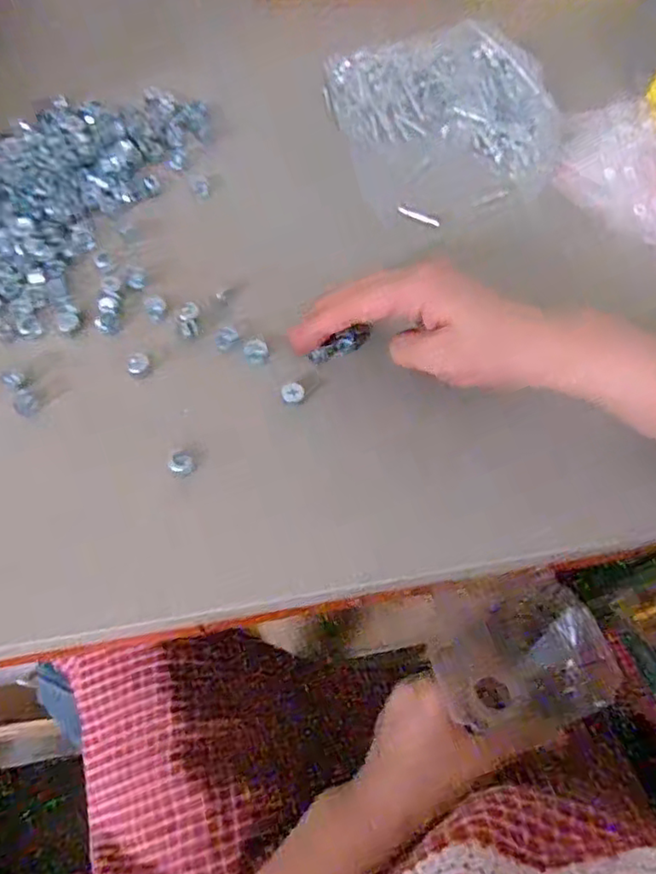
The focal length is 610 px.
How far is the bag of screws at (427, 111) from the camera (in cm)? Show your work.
Opposite edges: (350, 156), (553, 99)
Actual span ≈ 18.0 cm
Span in pixels = √((553 - 350)² + (156 - 99)²) = 211 px
Distance from the camera = focal length · actual span / span in pixels = 610 · 18.0 / 211 = 52.0 cm
